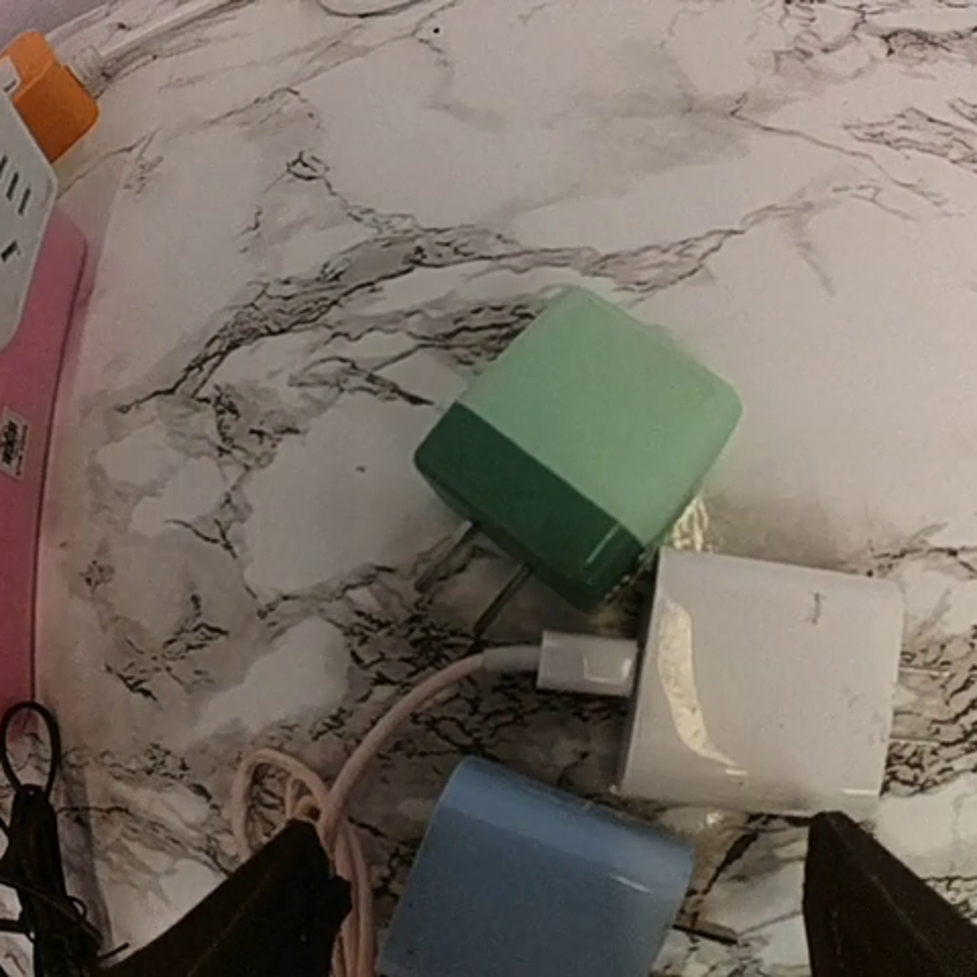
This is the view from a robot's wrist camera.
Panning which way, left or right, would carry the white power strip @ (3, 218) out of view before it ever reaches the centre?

right

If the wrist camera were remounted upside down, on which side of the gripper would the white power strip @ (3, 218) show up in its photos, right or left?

right

